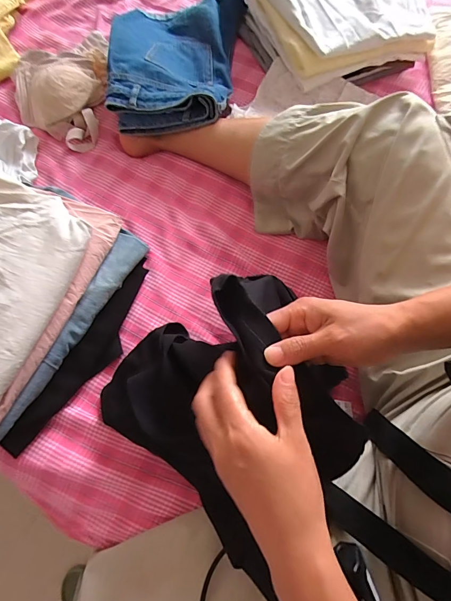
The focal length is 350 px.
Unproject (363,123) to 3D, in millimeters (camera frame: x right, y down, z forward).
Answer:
(171, -220, 442)

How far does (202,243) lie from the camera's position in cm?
57.2

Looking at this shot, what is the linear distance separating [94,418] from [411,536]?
1.265ft

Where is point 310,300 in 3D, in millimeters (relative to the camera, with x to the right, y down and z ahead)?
(72, 0, 300)

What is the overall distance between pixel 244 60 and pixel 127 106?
275 mm

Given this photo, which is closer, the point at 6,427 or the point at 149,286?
the point at 6,427

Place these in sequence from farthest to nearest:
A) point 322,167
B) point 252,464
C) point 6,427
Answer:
point 322,167
point 6,427
point 252,464

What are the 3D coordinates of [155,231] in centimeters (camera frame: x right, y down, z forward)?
(-11.6, -11.3, 58.0)

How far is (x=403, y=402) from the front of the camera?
41.0 centimetres

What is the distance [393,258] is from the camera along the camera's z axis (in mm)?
433

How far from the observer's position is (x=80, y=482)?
0.452 m

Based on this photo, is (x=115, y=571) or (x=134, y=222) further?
(x=134, y=222)

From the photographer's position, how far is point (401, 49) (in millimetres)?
613

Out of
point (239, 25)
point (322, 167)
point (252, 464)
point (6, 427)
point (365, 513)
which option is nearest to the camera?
point (252, 464)

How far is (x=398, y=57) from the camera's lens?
2.066 feet

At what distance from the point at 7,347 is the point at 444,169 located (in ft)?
1.794

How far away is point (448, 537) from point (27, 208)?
570mm

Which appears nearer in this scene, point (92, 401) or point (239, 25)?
point (92, 401)

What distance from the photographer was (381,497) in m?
0.369

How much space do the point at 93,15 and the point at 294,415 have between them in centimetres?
90.8

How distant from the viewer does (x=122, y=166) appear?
0.622 meters

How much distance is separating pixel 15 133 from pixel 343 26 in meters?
0.577

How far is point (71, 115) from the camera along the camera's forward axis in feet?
2.027
